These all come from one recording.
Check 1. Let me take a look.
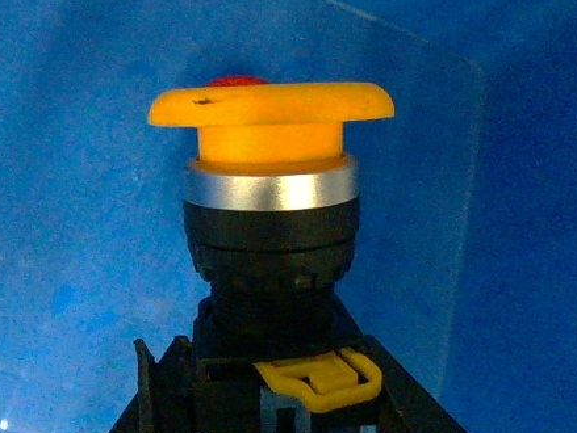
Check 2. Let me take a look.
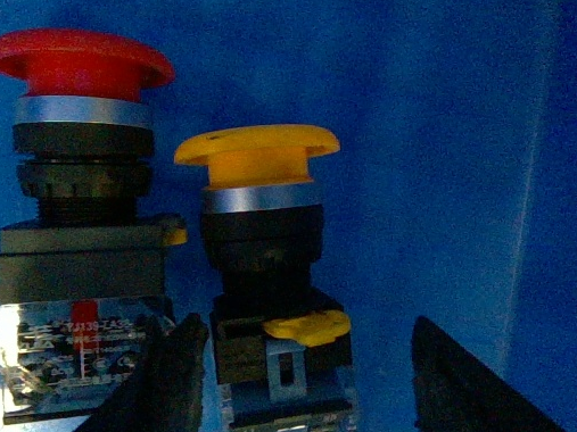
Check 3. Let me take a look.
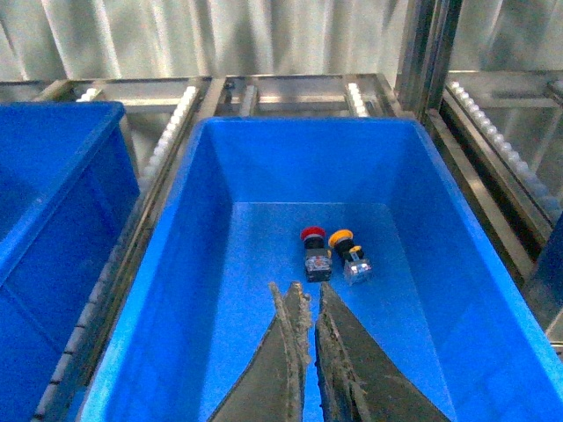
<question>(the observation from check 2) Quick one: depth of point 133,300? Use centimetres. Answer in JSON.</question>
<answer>{"result_cm": 10.2}</answer>
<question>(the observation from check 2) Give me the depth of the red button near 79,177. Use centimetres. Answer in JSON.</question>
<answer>{"result_cm": 9.8}</answer>
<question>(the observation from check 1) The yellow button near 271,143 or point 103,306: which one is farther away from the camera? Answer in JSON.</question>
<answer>{"result": "point 103,306"}</answer>
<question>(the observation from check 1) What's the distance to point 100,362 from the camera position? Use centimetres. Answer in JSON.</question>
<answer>{"result_cm": 21.4}</answer>
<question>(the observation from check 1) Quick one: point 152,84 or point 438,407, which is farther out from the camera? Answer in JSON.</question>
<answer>{"result": "point 152,84"}</answer>
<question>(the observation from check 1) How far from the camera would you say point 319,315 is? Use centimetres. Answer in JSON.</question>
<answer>{"result_cm": 8.7}</answer>
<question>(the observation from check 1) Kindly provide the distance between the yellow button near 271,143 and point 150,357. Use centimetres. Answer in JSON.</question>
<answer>{"result_cm": 4.1}</answer>
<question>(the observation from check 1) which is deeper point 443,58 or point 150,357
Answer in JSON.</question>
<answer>{"result": "point 443,58"}</answer>
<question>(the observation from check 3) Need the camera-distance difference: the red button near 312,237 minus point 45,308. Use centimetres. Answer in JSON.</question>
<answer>{"result_cm": 15.7}</answer>
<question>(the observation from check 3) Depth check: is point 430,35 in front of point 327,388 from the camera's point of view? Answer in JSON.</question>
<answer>{"result": false}</answer>
